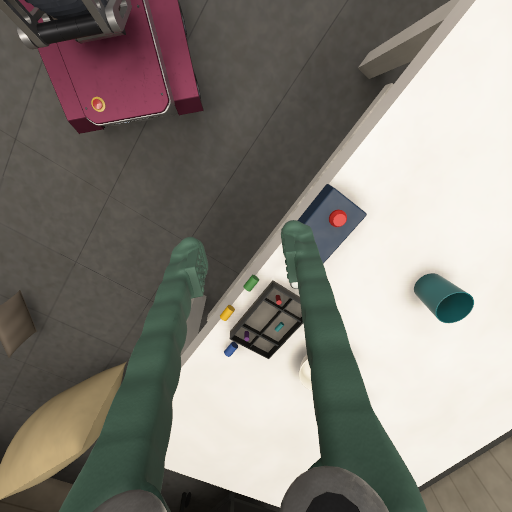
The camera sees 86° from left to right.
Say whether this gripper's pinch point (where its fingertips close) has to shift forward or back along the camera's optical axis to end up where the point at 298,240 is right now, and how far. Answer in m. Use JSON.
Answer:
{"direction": "back", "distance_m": 0.025}

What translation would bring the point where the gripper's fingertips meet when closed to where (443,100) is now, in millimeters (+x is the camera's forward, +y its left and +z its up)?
(320, -347, 277)

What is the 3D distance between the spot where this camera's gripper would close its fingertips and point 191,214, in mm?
1317

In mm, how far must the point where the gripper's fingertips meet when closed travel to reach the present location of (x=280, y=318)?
525

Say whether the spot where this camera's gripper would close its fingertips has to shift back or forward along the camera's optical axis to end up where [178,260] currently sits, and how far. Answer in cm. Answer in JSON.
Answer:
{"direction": "back", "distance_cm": 1.9}

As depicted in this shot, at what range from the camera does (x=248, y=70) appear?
117.7cm

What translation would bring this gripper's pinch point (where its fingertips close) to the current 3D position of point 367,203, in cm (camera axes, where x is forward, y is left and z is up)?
(39.5, -24.0, 10.5)

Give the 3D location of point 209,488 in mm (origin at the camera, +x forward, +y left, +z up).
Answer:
(2497, 426, -2130)

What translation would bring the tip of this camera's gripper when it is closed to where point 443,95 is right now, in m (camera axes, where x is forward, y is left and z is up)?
(0.317, -0.345, 0.284)

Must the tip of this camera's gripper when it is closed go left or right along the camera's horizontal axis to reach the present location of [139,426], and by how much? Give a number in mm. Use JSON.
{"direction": "left", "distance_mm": 20}

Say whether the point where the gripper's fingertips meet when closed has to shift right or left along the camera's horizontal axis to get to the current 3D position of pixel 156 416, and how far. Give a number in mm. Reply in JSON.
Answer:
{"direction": "left", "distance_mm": 17}

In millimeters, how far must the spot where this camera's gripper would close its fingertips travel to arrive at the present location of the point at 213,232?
1327

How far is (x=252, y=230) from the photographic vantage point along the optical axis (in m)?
1.479

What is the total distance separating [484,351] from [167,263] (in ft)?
4.585

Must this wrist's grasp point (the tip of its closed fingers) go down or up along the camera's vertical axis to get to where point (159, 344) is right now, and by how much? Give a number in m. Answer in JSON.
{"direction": "down", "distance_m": 0.034}

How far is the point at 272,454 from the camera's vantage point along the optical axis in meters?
0.914

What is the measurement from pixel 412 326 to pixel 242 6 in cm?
132.1

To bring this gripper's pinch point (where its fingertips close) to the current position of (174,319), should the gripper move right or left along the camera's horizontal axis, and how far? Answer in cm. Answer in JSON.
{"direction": "left", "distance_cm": 2.3}

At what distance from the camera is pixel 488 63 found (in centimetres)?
47.3

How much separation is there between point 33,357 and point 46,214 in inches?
40.63
